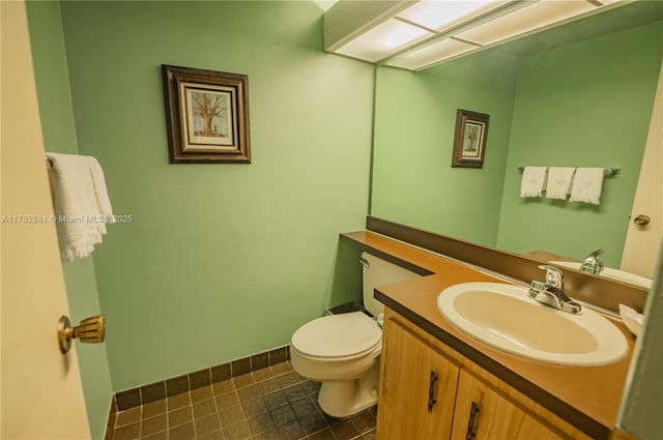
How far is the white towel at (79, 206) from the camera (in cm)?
89.1
